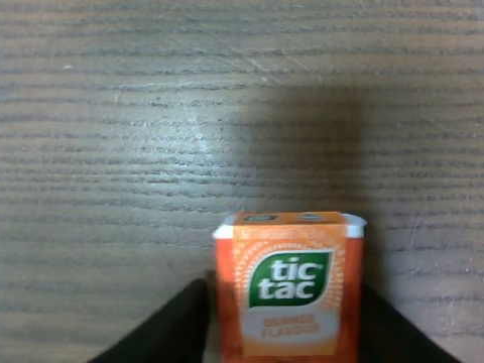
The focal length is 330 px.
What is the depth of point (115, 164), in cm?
9.2
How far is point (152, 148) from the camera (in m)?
0.092
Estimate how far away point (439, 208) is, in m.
0.094
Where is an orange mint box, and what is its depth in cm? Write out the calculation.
Position in the image: (287, 253)
Edges: (217, 287), (359, 287)
Span in the image = 359 − 217 = 142 px
True span ≈ 3.4 cm
Distance from the camera = focal length × true span / span in the image = 330 × 3.4 / 142 = 7.9 cm
